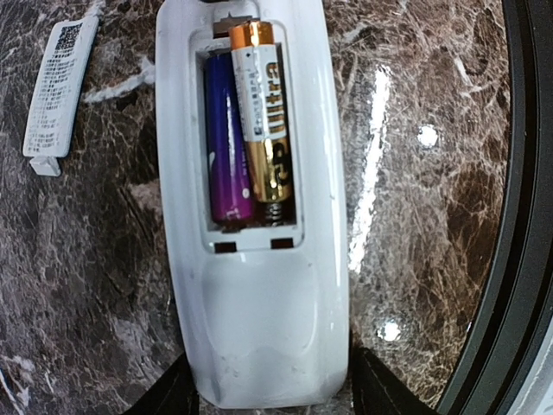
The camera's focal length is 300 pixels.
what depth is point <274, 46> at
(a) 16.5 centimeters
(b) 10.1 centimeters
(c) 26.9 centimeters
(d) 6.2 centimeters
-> d
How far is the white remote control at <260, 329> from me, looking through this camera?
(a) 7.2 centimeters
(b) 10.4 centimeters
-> a
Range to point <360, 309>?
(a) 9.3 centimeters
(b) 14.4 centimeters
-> a
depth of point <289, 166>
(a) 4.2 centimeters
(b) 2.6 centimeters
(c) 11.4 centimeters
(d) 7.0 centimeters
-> d
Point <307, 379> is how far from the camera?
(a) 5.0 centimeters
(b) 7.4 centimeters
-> b
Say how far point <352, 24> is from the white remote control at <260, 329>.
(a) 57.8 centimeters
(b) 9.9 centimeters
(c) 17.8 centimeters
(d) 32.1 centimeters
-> b
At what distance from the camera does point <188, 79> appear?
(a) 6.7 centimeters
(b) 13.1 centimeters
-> a
